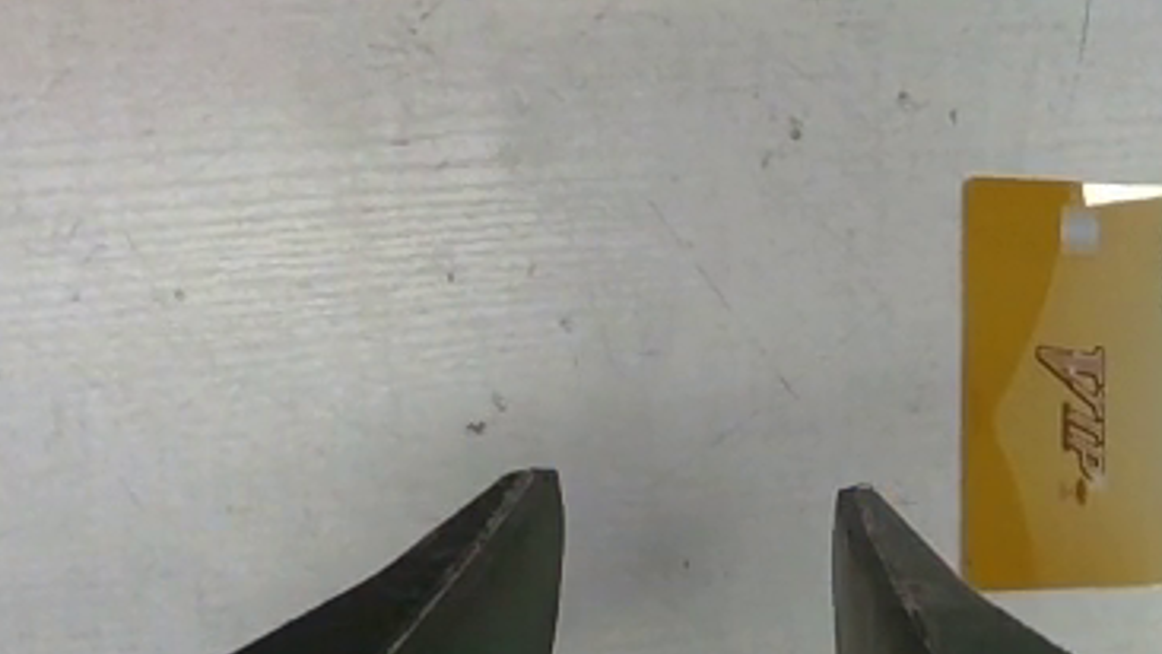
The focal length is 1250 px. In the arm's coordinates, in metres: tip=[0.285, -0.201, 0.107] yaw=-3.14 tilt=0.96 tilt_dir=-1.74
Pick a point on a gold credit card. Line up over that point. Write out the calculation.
Gold credit card: pixel (1081, 271)
Going straight down, the gripper lands at: (597, 479)
Error right in the image: about 0.100 m
Error up in the image: about 0.044 m
Image right, in the arm's axes = (cos(yaw), sin(yaw)) = (cos(-3.14), sin(-3.14)) = (-1.000, -0.002)
Image up, in the arm's axes = (-sin(yaw), cos(yaw)) = (0.002, -1.000)
Move = error right * image right + error up * image up = 0.100 * (-1.000, -0.002) + 0.044 * (0.002, -1.000) = (-0.100, -0.044) m
New position = tip + move = (0.285, -0.201) + (-0.100, -0.044) = (0.185, -0.245) m
Length of the move = sqrt((-0.100)^2 + (-0.044)^2) = 0.109 m
Lined up before the move (within 0.02 m)? 0.109 >= 0.02, so no
